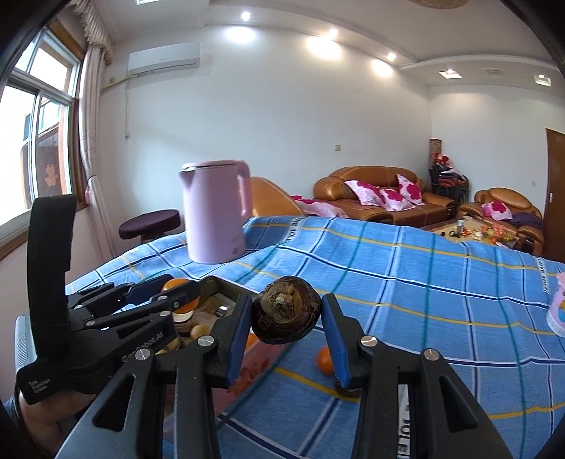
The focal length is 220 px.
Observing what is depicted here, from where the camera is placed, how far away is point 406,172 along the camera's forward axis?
286.8 centimetres

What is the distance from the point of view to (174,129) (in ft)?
5.855

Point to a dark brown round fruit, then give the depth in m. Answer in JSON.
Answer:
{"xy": [285, 310], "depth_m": 0.108}

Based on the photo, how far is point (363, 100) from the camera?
248.6 cm

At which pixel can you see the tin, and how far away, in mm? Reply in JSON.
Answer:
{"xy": [215, 282], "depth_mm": 313}

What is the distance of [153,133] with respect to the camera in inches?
67.00

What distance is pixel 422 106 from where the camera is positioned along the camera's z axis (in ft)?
9.673

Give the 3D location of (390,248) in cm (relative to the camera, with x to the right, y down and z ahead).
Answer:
(20.4, 1.1, 38.7)

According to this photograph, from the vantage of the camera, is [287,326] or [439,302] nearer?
[287,326]

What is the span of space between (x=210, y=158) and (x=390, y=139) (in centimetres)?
267.2

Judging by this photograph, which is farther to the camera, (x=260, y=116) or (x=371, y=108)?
(x=371, y=108)

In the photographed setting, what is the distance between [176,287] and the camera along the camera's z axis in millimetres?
162

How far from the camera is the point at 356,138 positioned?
2.640 m

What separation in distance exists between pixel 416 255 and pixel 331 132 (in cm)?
258.6

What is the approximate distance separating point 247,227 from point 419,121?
4.219m

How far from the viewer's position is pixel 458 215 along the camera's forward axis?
2.352m

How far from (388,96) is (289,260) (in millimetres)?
3659

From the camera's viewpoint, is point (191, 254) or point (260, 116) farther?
point (260, 116)

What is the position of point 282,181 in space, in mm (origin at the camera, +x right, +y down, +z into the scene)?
(-31, -711, 2444)
